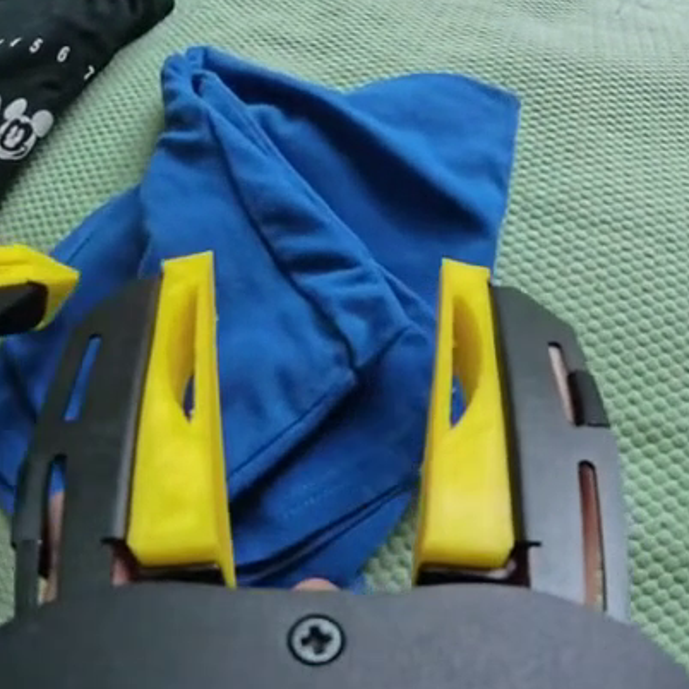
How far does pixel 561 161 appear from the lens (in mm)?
263

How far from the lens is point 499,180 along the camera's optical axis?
25.2 cm

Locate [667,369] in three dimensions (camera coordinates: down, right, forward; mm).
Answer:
(16, 159, 207)

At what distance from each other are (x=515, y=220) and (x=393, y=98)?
111 mm

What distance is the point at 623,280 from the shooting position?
228mm

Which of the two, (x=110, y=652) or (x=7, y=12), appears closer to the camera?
(x=110, y=652)

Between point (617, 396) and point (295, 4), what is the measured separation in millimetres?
395

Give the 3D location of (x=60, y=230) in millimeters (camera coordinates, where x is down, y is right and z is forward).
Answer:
(-69, -182, 270)

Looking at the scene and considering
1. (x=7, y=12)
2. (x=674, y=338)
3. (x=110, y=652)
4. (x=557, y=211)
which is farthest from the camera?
(x=7, y=12)

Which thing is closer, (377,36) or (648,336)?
(648,336)

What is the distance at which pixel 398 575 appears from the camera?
0.625 feet

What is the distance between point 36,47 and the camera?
27.3 cm

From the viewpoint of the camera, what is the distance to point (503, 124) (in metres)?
0.270

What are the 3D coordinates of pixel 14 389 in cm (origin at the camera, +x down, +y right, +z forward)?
(3.0, -17.9, 22.6)

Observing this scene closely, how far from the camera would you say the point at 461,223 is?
0.798 feet

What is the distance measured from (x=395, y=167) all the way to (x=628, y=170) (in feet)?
0.499

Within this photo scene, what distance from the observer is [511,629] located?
0.167 feet

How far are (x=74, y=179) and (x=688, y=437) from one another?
394 mm

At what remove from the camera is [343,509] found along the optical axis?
0.643ft

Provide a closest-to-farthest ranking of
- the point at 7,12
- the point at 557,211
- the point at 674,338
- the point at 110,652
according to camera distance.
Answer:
the point at 110,652 < the point at 674,338 < the point at 557,211 < the point at 7,12

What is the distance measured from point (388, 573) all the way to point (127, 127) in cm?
32.2

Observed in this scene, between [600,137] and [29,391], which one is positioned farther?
[600,137]
